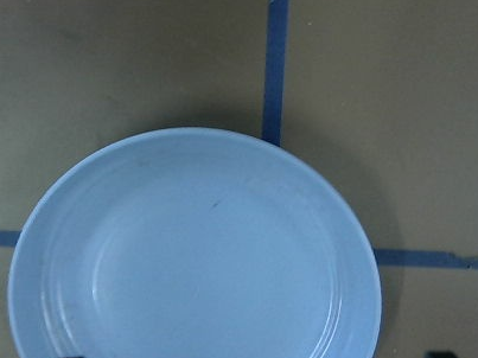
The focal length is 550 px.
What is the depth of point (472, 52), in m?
0.267
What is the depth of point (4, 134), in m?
0.290
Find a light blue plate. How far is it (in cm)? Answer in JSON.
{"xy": [191, 261], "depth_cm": 29.7}
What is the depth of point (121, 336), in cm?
30.9
